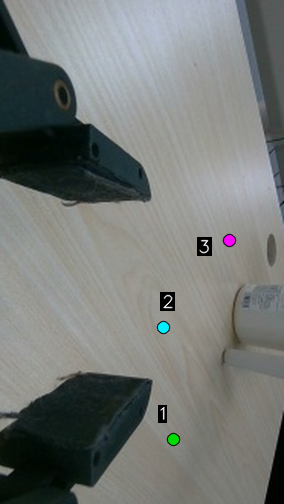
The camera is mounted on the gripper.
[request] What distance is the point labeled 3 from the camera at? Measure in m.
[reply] About 0.362m from the camera.
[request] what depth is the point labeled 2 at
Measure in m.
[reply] That's 0.259m.
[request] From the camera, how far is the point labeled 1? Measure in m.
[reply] Close to 0.269m.
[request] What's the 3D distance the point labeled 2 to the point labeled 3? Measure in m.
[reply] Straight line: 0.148m.
